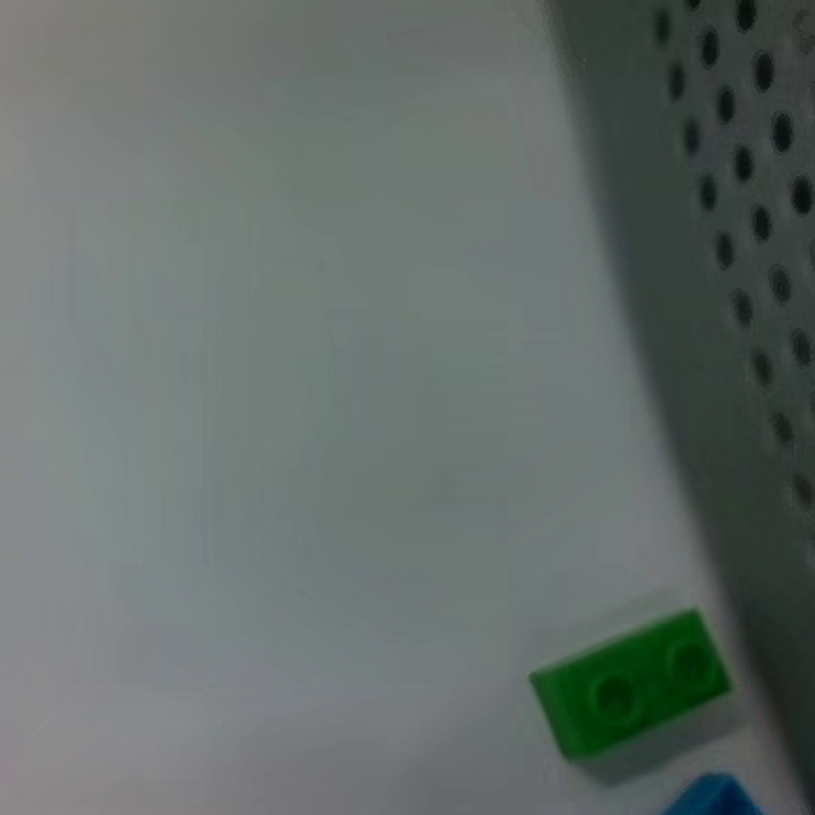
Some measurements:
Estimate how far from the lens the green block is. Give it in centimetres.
It's about 20.6 cm away.
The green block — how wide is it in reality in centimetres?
It's about 1.6 cm across.
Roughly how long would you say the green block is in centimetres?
I make the green block about 3.3 cm.
